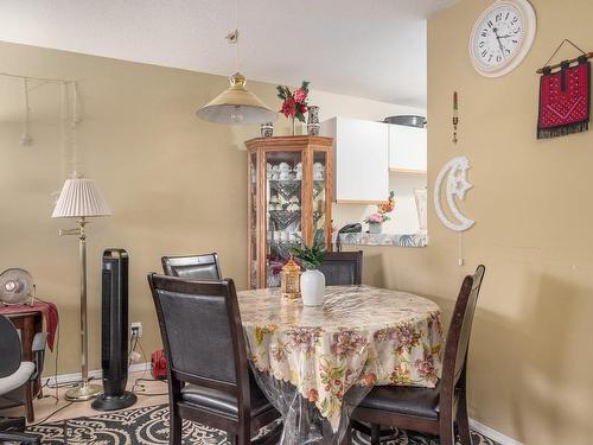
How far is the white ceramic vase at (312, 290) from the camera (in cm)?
218.6
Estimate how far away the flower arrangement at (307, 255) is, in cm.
224.4
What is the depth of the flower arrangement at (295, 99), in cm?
376.4
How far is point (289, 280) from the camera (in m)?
2.361
